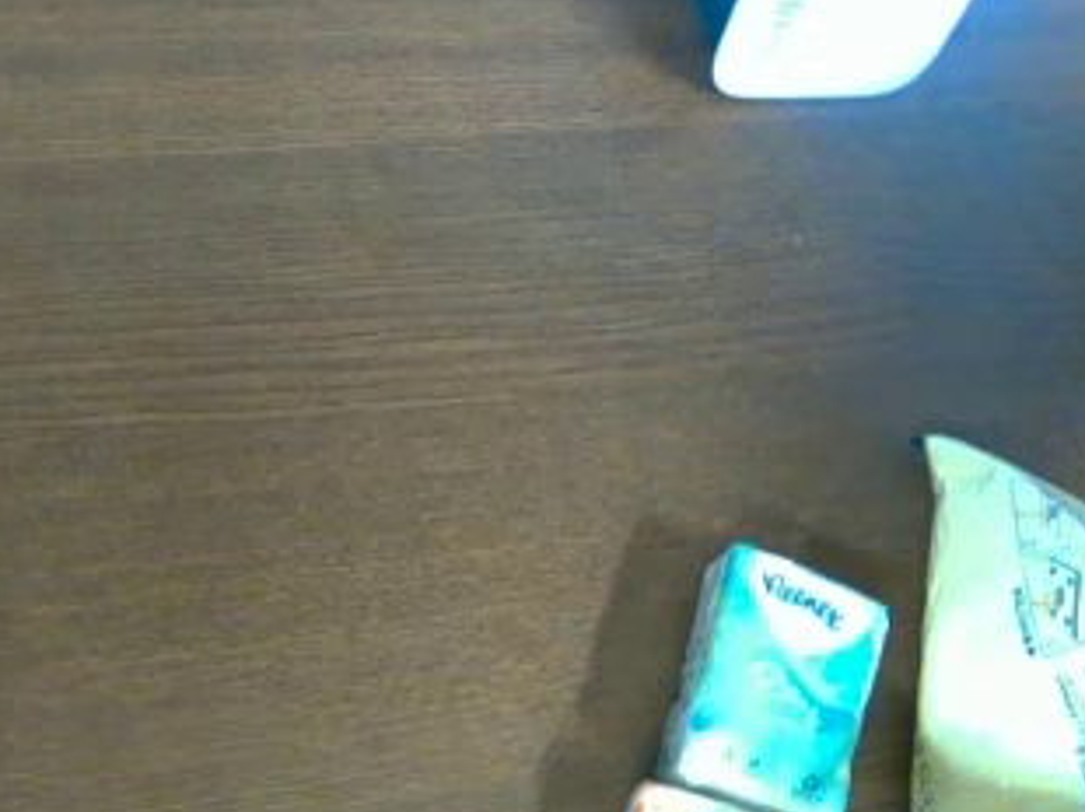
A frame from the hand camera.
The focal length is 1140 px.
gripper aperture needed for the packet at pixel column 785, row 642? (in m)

0.053 metres.

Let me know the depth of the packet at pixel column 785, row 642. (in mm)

335 millimetres.

